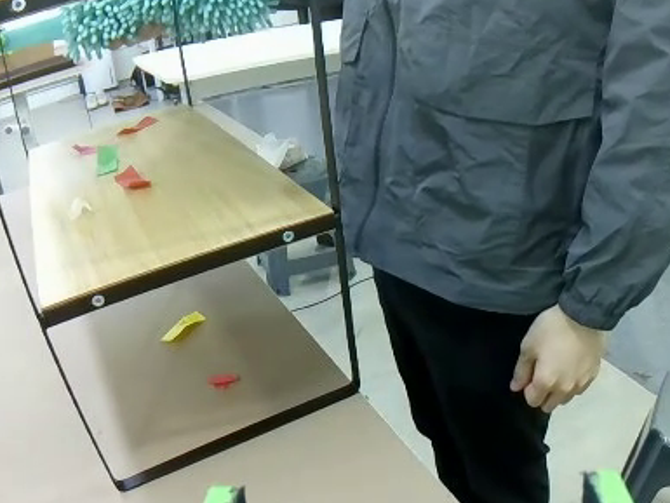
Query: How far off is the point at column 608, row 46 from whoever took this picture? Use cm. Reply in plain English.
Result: The camera sees the point at column 608, row 46 at a depth of 46.3 centimeters.
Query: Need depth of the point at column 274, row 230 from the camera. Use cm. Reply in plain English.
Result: In camera coordinates, the point at column 274, row 230 has a depth of 41.1 centimeters.
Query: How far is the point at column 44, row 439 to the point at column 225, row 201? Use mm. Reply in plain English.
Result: The direct distance between the point at column 44, row 439 and the point at column 225, row 201 works out to 258 millimeters.
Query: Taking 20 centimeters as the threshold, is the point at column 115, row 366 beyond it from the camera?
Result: yes
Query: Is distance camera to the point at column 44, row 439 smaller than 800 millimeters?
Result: yes
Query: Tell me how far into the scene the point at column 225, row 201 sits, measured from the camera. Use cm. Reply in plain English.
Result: The camera sees the point at column 225, row 201 at a depth of 46.4 centimeters.
